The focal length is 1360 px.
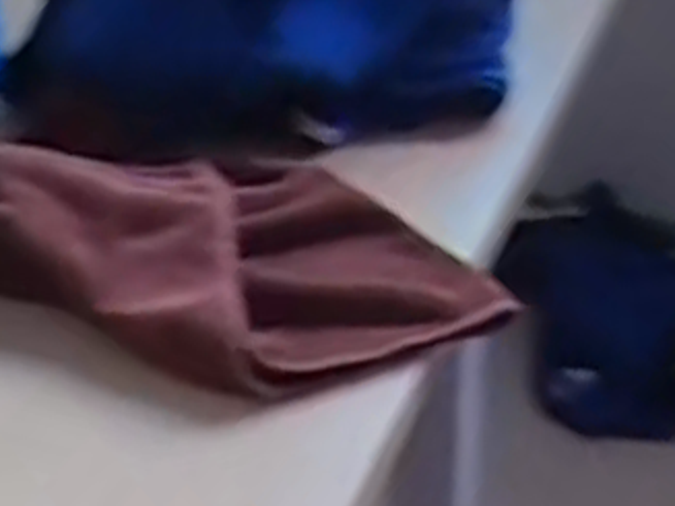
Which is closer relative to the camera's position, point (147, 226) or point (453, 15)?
point (147, 226)

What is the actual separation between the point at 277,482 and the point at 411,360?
83 millimetres

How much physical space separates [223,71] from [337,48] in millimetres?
71

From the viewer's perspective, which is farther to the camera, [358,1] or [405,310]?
[358,1]

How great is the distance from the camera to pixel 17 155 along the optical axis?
69.2cm

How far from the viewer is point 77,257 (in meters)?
0.65

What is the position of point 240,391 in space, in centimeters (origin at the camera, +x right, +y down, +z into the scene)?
(-4.3, 6.1, 60.3)

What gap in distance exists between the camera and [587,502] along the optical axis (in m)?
1.53

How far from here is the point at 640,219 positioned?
229.9 cm

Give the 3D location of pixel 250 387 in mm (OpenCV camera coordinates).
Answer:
(-38, 59, 601)

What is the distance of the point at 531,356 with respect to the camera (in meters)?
1.81

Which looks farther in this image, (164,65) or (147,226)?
(164,65)

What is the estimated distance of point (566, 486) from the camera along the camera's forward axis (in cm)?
154.7

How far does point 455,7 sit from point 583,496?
890mm

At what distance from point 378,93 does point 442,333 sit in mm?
191

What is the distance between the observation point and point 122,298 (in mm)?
639

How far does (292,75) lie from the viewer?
758 mm

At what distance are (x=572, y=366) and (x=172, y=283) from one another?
1282 millimetres

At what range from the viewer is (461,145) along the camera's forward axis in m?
0.81

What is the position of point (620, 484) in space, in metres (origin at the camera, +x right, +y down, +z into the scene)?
(0.350, 0.286, 1.681)

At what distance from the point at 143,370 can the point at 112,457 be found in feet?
0.13
